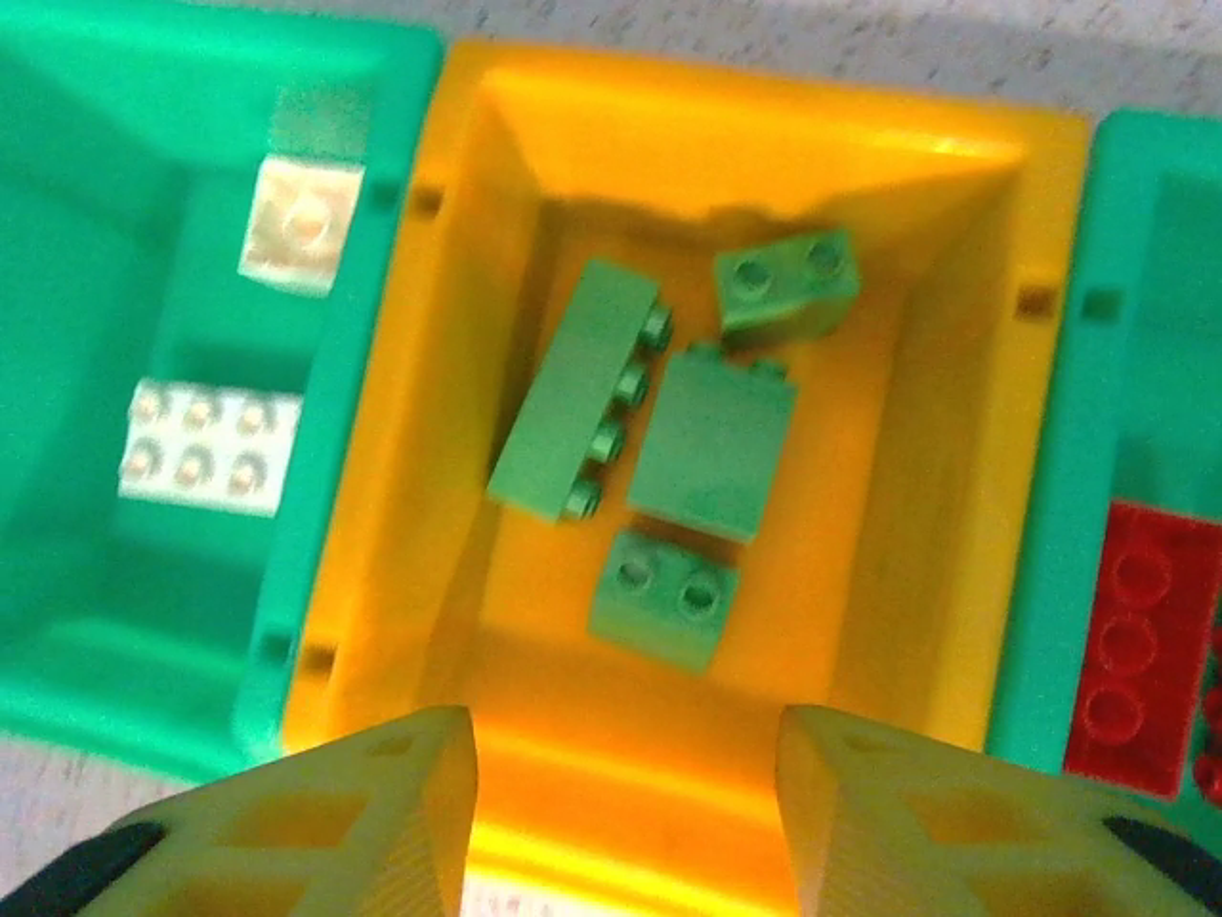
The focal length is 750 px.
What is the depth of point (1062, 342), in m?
0.13
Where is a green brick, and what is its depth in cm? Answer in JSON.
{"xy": [711, 453], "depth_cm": 17.5}
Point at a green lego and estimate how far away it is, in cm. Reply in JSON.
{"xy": [592, 371], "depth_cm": 18.0}
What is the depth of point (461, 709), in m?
0.09
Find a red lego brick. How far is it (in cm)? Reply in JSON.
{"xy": [1159, 568], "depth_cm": 16.9}
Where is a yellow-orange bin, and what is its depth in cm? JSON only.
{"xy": [625, 765], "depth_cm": 19.9}
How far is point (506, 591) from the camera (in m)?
0.21
